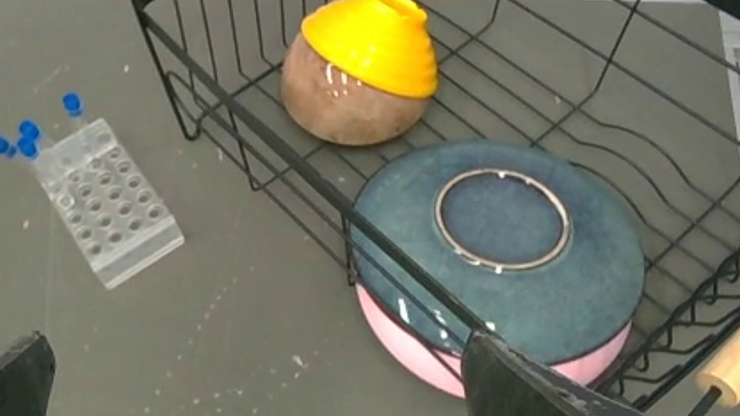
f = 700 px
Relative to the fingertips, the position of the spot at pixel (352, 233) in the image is higher.
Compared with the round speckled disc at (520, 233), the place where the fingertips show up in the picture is lower.
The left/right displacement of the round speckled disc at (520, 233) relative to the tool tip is 18 cm right.
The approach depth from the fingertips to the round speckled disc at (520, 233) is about 24 cm.
